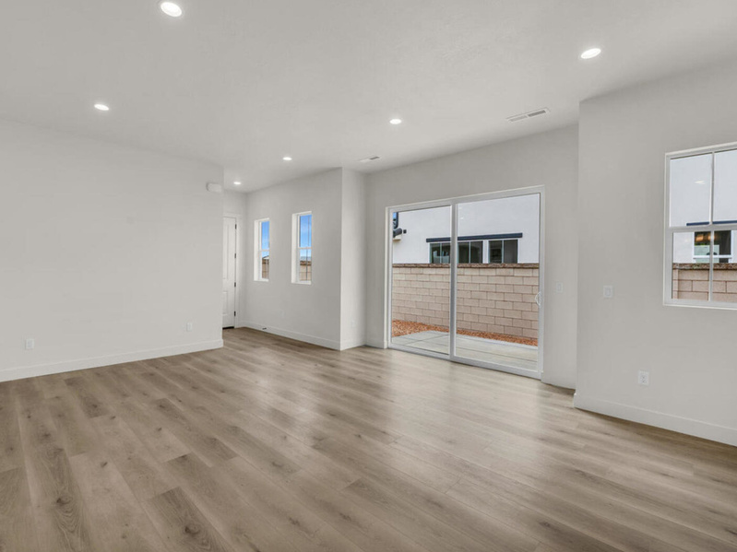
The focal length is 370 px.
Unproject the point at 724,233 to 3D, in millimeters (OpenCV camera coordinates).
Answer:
(2703, -333, 3063)

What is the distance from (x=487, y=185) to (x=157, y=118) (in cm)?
394

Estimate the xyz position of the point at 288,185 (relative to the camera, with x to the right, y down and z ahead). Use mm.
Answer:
(-1511, -1667, 6561)

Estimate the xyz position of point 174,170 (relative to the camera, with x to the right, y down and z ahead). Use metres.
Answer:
(-2.80, -1.53, 4.98)

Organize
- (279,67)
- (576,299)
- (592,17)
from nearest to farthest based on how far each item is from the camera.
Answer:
(592,17) → (279,67) → (576,299)

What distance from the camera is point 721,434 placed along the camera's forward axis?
297 centimetres

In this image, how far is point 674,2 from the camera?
2.24 m

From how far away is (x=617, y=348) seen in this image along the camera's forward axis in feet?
11.2

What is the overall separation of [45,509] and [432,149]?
194 inches

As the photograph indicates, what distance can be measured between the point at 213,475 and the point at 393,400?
73.3 inches

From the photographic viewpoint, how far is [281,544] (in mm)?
1688

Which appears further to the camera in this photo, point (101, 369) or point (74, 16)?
point (101, 369)

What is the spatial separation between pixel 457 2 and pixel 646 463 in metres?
3.18

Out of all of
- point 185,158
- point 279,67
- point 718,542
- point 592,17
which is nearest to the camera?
point 718,542

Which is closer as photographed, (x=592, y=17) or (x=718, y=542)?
(x=718, y=542)

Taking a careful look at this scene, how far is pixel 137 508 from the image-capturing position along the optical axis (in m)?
1.85

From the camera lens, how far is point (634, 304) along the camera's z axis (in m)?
3.32

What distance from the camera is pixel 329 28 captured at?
92.8 inches

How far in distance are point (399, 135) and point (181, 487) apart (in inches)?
156

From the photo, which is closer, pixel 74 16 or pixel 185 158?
pixel 74 16

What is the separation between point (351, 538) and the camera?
175cm

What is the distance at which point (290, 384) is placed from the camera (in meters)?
3.96

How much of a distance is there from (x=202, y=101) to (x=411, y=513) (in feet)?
12.1
